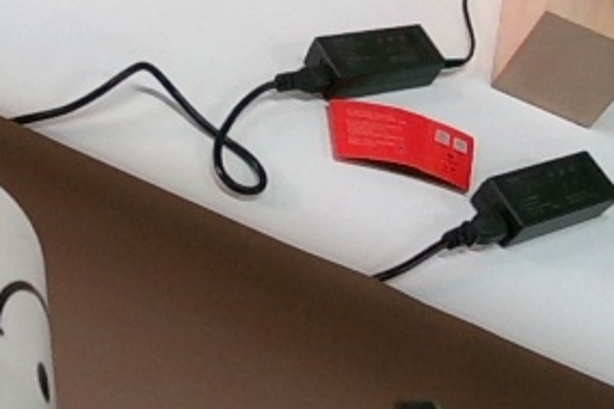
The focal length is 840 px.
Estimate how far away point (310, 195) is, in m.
0.594
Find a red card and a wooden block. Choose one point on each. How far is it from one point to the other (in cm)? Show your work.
Red card: at (366, 130), depth ~ 63.3 cm
Wooden block: at (574, 42), depth ~ 66.8 cm
Gap in the image plane ~ 18.7 cm
Depth gap = 66.8 - 63.3 = 3.5 cm
Distance = sqrt(gap in the image plane**2 + depth gap**2) = sqrt(18.7**2 + 3.5**2) = 19.0 cm
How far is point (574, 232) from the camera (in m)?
0.632
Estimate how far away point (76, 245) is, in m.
0.515
